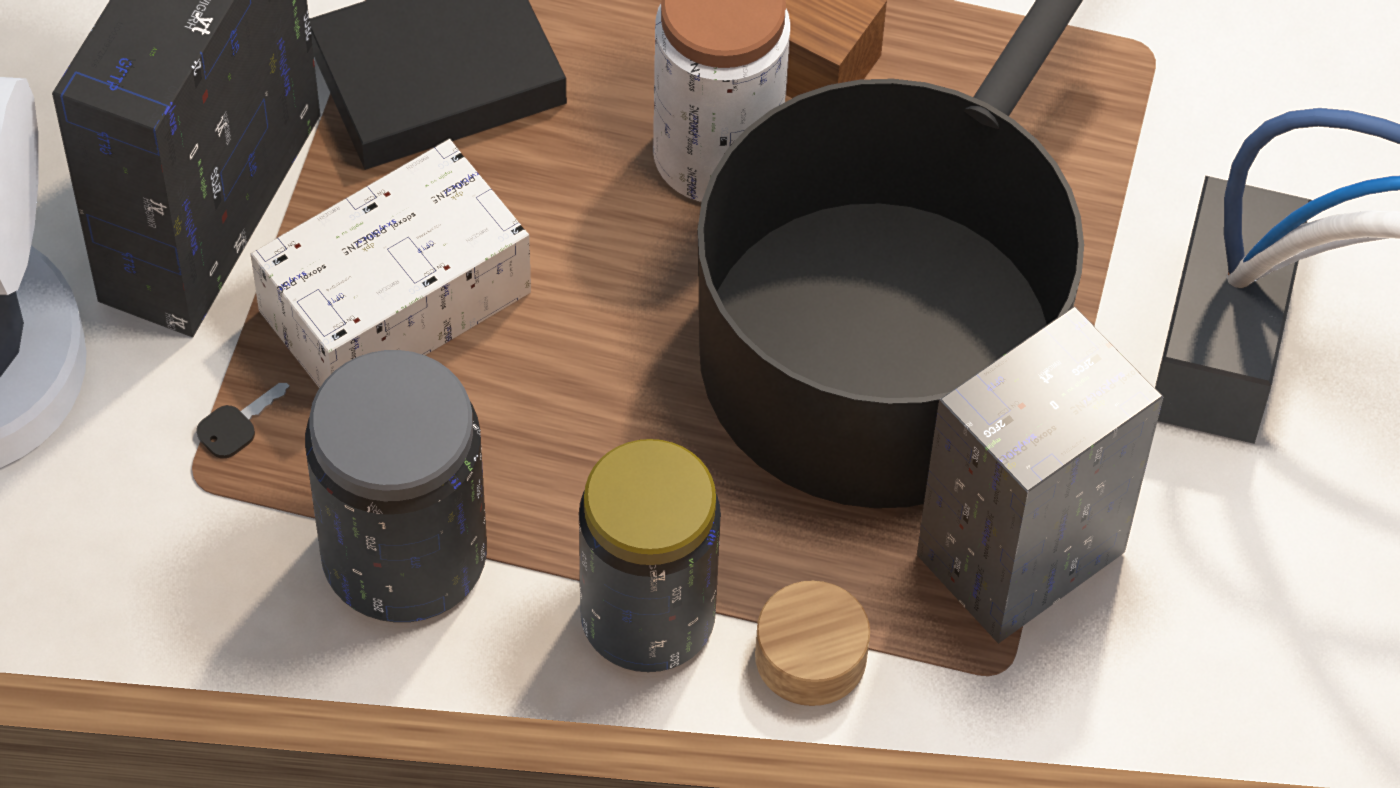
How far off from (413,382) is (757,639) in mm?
224

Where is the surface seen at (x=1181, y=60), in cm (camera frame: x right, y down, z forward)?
(27.5, -19.0, 216.5)

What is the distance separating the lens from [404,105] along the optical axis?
210.4 cm

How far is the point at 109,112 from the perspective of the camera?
6.205 feet

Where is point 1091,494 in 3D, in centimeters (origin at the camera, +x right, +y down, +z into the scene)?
(19.6, 5.0, 189.5)

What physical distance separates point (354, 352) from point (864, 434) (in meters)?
0.276

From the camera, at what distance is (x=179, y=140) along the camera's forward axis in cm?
192.5

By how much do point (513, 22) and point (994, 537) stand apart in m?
0.446

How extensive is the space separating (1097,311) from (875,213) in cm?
13.5

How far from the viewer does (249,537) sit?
6.548 feet

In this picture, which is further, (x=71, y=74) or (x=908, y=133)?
(x=908, y=133)

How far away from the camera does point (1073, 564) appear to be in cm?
195.7

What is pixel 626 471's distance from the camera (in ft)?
6.128

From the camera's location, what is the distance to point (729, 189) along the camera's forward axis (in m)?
2.011

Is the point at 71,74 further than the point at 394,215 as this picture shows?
No

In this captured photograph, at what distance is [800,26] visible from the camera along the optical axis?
2.104 meters

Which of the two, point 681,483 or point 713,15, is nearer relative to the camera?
point 681,483

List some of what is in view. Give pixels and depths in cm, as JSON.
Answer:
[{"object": "cylinder", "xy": [812, 643], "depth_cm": 193.5}, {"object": "pot", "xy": [879, 268], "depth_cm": 208.2}]
